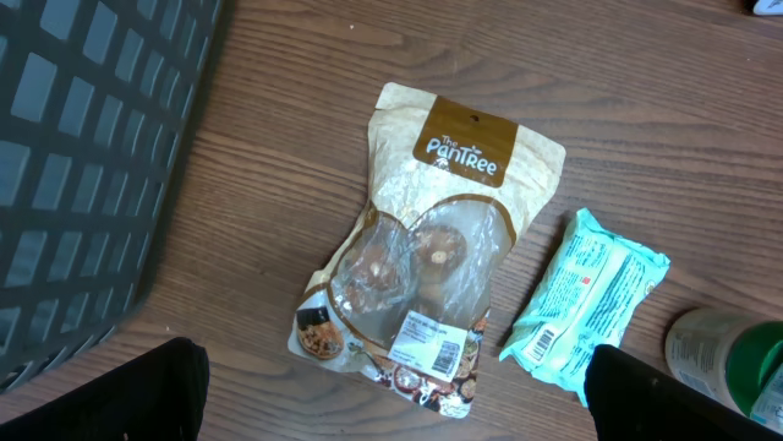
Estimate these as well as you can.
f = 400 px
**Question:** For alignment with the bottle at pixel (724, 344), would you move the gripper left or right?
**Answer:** Right.

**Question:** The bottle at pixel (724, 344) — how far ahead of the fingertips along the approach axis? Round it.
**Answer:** 0.12 m.

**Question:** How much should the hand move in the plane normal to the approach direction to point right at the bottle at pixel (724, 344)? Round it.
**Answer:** Right: 0.22 m / down: 0.11 m.

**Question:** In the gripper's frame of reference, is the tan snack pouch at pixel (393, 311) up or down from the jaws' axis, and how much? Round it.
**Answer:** Down: 0.11 m.

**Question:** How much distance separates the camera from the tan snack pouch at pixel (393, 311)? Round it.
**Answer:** 0.28 m.

